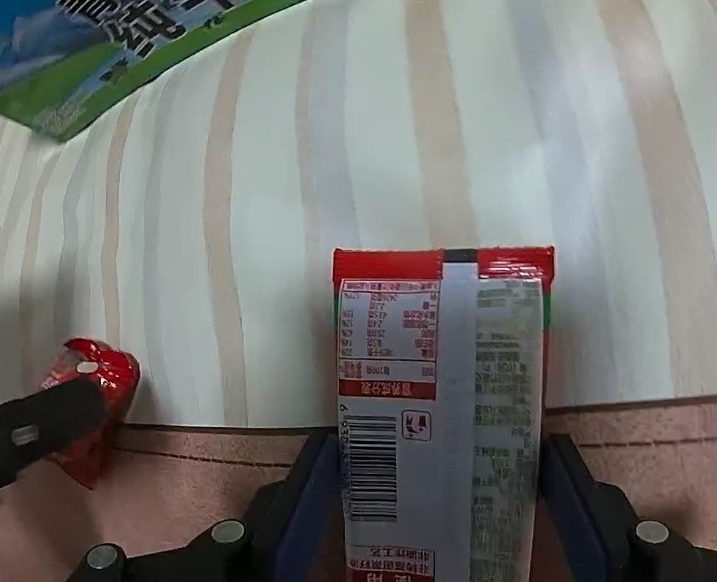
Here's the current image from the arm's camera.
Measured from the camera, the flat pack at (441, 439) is 10.4 cm away.
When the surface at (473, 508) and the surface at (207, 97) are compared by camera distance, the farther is the surface at (207, 97).
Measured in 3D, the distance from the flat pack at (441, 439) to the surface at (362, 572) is 5.1 cm.
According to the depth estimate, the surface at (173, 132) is 18.7 cm from the camera.
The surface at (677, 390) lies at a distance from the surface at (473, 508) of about 6.5 cm.
